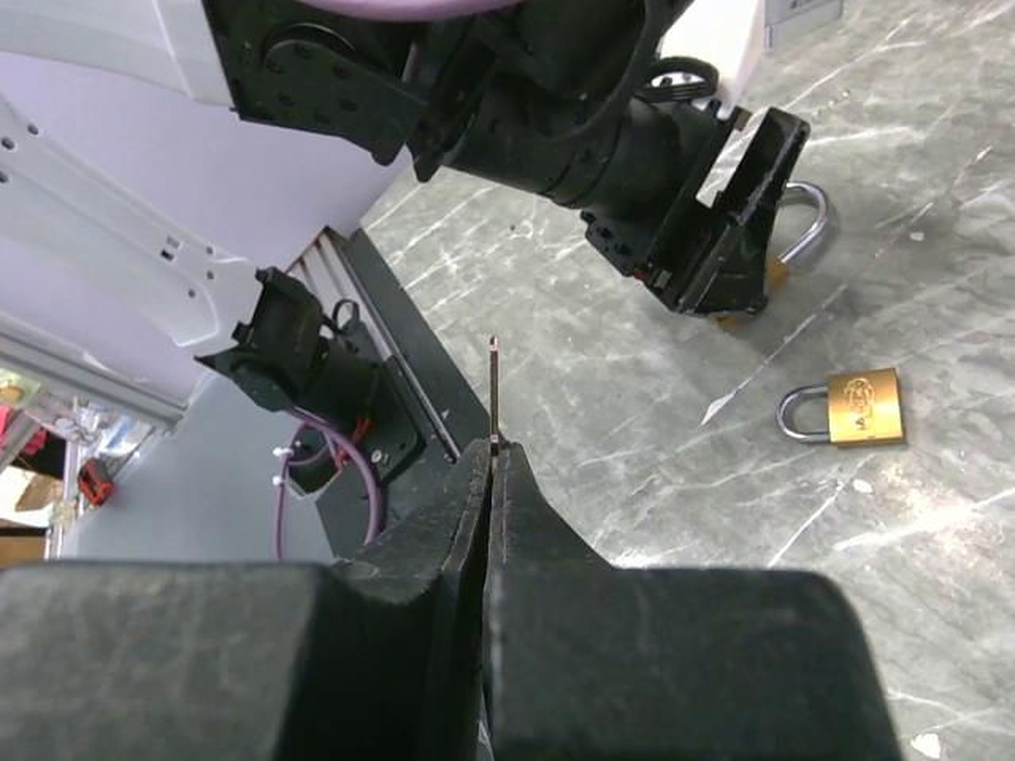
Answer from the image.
From end to end, how long is the smaller brass padlock @ column 865, row 403? Report lengths in cm.
Best guess, 6 centimeters.
What is the depth value of the smaller brass padlock @ column 865, row 403? Report lengths in cm.
Roughly 30 centimeters from the viewpoint.
